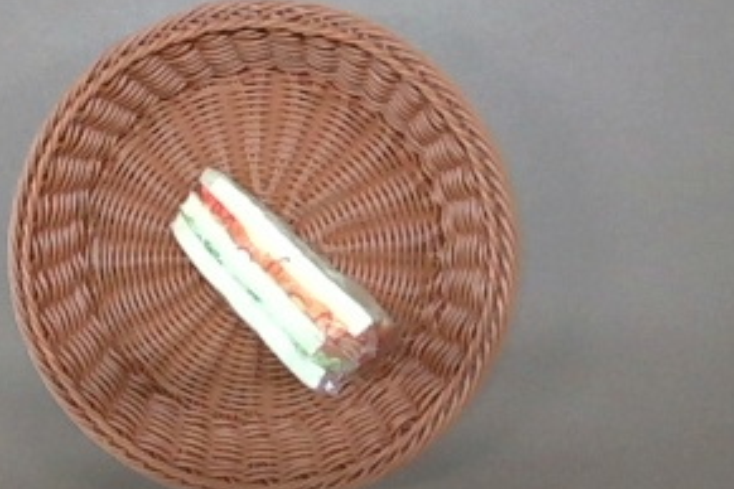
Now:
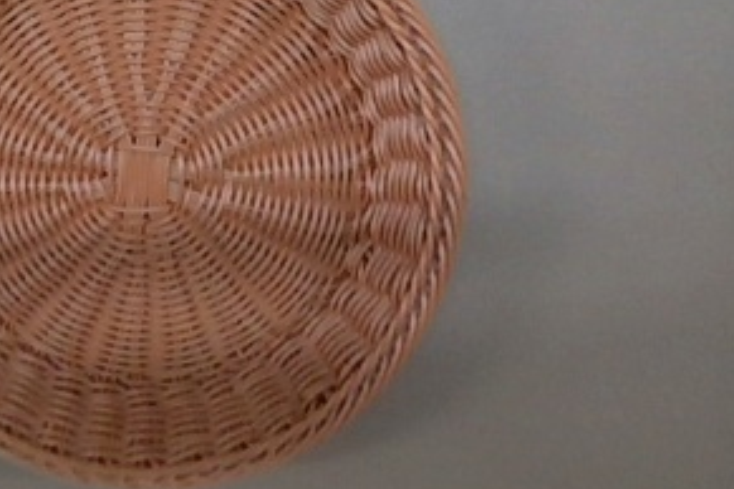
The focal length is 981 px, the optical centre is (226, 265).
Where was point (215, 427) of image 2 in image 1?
[318, 452]
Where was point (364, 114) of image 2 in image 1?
[434, 199]
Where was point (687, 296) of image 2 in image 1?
[707, 344]
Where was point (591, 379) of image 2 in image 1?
[630, 415]
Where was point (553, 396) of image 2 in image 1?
[598, 430]
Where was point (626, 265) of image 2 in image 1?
[654, 319]
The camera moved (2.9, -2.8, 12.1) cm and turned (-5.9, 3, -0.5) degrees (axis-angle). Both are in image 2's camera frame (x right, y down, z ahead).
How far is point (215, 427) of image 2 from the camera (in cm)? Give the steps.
Same point in image 1: (318, 452)
Lens distortion: small
Without the rotation = (318, 452) rotated by (5.9, -3, 0.5) degrees = (264, 349)
Disparity in y = 349 - 427 = -78 px
Pixels from centre = 349 - 265 = 84 px
Depth = (focal length · move down - pixels from centre · move ahead) / disparity = (981 · (-2.8) - 84 · 12.1) / (-78) = (-2746.8 - 1016.4) / (-78) = -3763.2 / (-78) = 48.2 cm
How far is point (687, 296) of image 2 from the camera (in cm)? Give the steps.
Same point in image 1: (707, 344)
Lens distortion: small
Without the rotation = (707, 344) rotated by (5.9, -3, 0.5) degrees = (643, 246)
Disparity in y = 246 - 296 = -50 px
Pixels from centre = 246 - 265 = -19 px
Depth = (focal length · move down - pixels from centre · move ahead) / disparity = (981 · (-2.8) - (-19) · 12.1) / (-50) = (-2746.8 - (-229.9)) / (-50) = -2516.9 / (-50) = 50.3 cm
